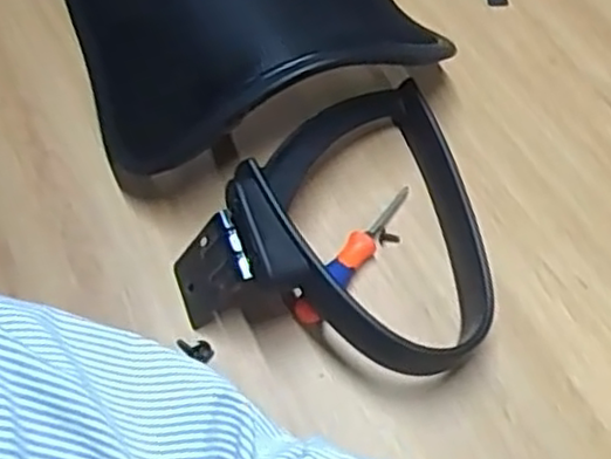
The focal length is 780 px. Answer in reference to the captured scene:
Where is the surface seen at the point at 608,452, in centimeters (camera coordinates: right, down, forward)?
(27.0, 19.9, 71.5)

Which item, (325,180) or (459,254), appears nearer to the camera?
(459,254)

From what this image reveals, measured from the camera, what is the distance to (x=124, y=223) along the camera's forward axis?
0.832 m

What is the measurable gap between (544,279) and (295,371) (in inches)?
10.47

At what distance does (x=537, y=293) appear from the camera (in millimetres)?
784

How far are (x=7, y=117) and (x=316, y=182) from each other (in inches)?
14.18

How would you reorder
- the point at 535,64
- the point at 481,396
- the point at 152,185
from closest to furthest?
the point at 481,396 → the point at 152,185 → the point at 535,64

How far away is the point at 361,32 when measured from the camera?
0.790 metres

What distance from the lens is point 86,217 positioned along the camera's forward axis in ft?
2.764

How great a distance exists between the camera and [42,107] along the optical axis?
34.57 inches

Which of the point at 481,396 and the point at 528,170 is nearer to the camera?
the point at 481,396

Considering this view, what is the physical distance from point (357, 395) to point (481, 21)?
49.0 cm

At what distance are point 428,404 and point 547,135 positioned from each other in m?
0.349

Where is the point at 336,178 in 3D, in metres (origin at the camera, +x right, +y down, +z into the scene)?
(0.033, -0.055, 0.843)

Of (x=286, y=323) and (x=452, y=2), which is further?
(x=452, y=2)

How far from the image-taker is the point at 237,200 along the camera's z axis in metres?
0.715

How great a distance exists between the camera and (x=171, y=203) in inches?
32.75

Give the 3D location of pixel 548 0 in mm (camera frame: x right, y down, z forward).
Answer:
(300, -283, 975)

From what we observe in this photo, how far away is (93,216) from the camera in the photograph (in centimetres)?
84.1

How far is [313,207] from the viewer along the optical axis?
82.8 cm

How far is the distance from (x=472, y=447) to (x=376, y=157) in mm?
317

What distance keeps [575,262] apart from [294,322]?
0.295m

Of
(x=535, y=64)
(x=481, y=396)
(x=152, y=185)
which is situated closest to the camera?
(x=481, y=396)
